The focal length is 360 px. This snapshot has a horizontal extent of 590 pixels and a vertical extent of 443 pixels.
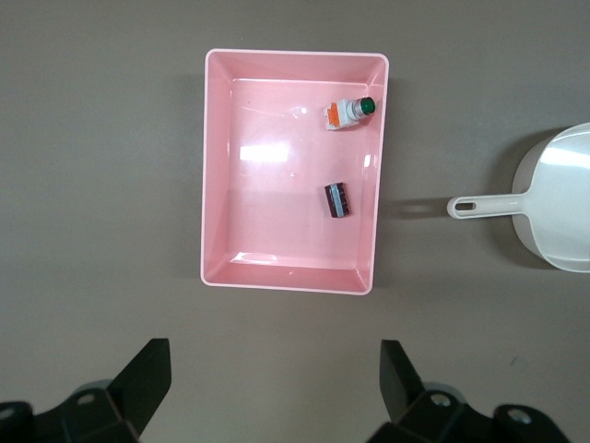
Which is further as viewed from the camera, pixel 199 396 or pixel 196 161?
pixel 199 396

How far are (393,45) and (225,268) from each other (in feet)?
1.435

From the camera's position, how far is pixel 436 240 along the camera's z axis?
1.920 ft

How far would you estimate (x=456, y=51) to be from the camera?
55.3 centimetres

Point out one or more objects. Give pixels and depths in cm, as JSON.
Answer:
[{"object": "bin", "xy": [277, 213], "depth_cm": 58.8}, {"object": "beige dustpan", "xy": [562, 198], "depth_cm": 57.0}]

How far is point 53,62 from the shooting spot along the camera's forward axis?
1.875 ft

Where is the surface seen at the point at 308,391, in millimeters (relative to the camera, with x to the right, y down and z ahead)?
(18, 288, 616)

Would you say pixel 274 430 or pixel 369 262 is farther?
pixel 274 430

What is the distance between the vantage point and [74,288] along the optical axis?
60.9cm

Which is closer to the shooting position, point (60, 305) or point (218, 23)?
point (218, 23)

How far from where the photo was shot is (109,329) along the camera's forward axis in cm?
61.5

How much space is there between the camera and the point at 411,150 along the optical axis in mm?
572

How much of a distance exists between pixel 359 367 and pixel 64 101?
26.00 inches

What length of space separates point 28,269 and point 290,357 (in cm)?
47.5

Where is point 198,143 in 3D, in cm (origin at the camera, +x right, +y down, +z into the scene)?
(-16.1, -13.3, 57.8)

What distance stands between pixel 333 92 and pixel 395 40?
0.124 meters

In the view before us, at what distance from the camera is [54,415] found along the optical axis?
10.4 centimetres

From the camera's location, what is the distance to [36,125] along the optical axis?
58.2 centimetres
